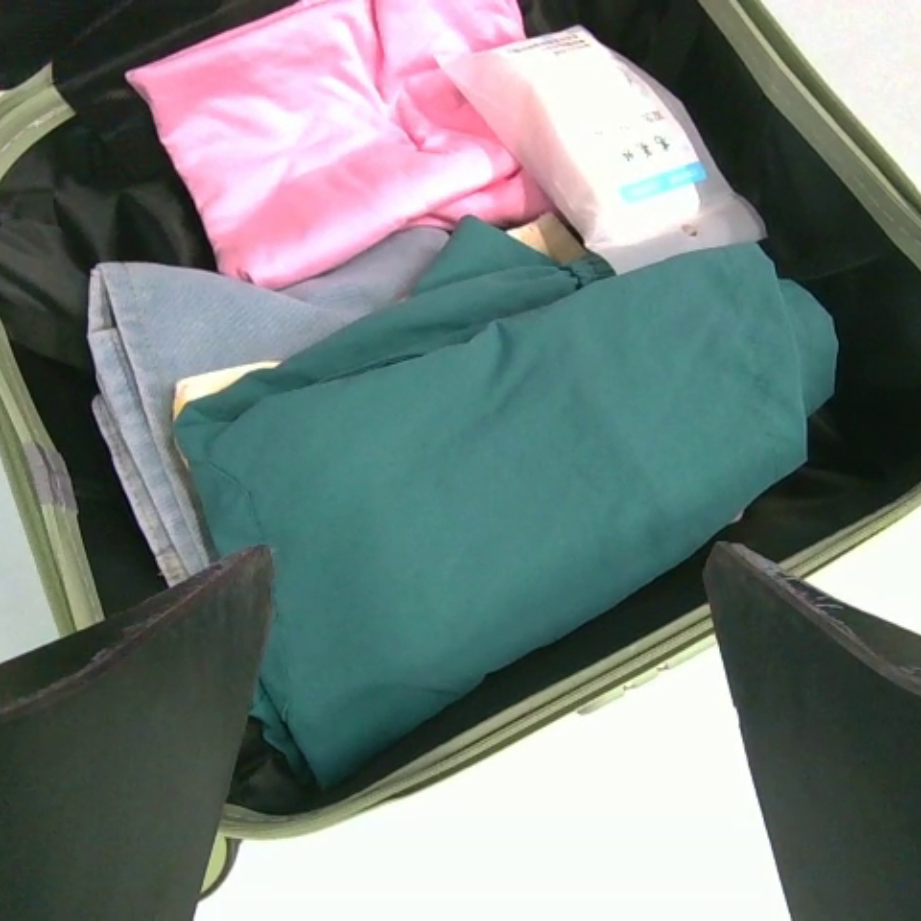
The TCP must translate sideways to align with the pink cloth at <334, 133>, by 10.3 cm to the left.
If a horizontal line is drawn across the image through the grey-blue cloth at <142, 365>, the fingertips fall below it.
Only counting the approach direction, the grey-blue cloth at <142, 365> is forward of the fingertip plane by 18.3 cm.
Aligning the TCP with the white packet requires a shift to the right.
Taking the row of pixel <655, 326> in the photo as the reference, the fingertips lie below it.
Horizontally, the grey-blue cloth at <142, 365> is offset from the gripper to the left.
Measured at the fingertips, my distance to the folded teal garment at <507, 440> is 18.2 cm.
